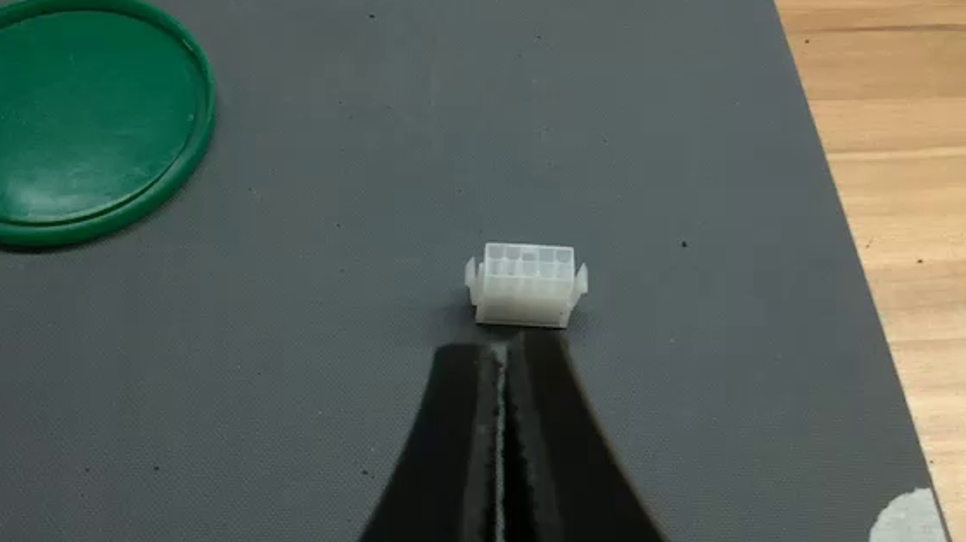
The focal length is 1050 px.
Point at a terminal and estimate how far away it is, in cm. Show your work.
Location: (527, 282)
Edge pixels: (464, 281), (587, 289)
Apparent span = √((587 − 464)² + (289 − 281)²) = 123 px
Actual span ≈ 3.1 cm
Distance from the camera = focal length × actual span ÷ apparent span = 1050 × 3.1 ÷ 123 = 26.5 cm
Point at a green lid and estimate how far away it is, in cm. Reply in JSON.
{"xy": [57, 113], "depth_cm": 30.3}
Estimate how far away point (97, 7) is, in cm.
32.6
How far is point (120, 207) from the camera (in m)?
0.285
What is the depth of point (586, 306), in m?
0.277
